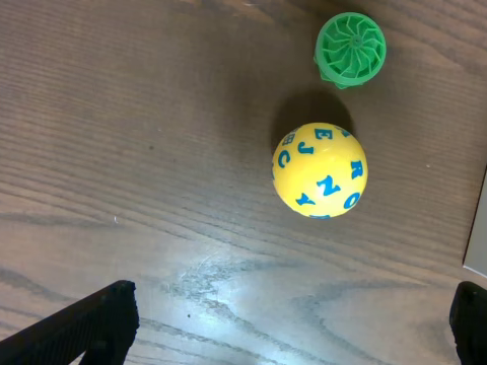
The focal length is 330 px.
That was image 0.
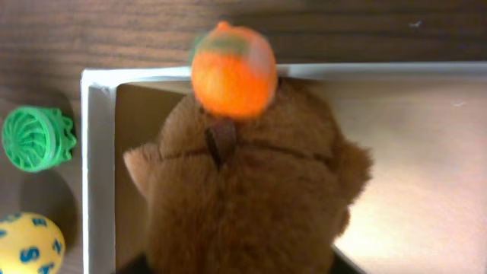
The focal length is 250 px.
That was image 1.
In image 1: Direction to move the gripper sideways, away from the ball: right.
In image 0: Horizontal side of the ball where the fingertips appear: left
